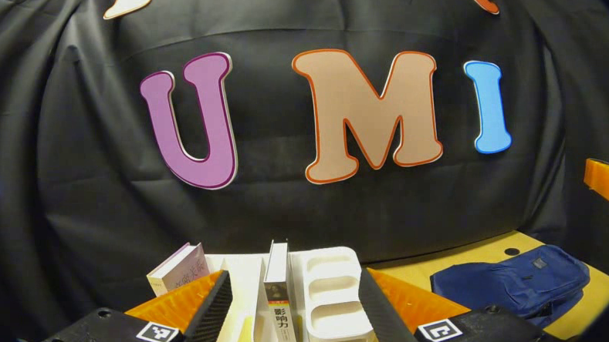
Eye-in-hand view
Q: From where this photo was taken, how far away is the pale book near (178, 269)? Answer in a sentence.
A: In camera coordinates, the pale book near (178, 269) has a depth of 33.7 cm.
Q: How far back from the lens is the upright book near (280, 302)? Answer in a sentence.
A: In camera coordinates, the upright book near (280, 302) has a depth of 28.9 cm.
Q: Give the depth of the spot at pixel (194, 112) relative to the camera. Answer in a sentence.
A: The range from the camera to the spot at pixel (194, 112) is 51.6 cm.
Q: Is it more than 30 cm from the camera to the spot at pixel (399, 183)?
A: Yes
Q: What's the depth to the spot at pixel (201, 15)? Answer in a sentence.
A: Seen from the camera, the spot at pixel (201, 15) lies at a depth of 47.2 cm.
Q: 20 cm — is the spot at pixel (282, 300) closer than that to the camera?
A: No
